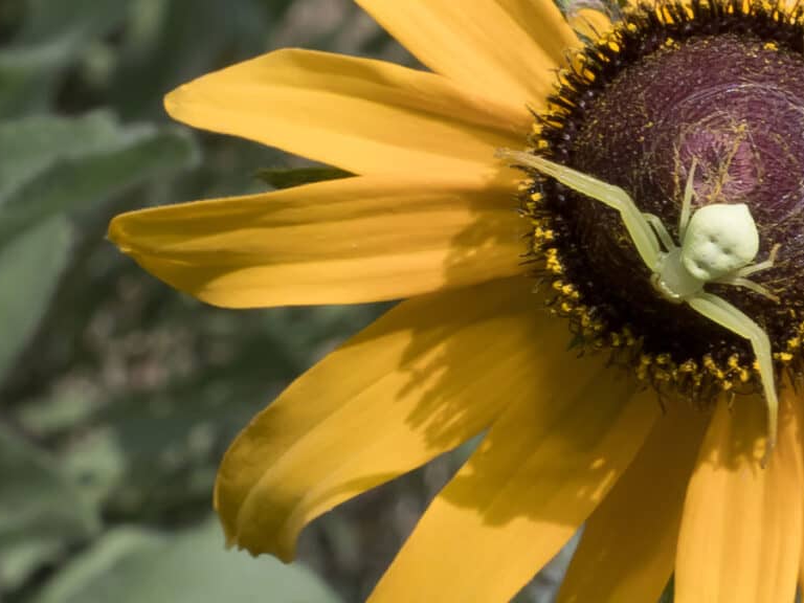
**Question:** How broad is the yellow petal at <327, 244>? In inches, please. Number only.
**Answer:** 0.2

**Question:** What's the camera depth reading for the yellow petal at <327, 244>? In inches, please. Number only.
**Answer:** 3.3

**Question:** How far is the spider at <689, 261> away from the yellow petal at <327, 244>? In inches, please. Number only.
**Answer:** 0.7

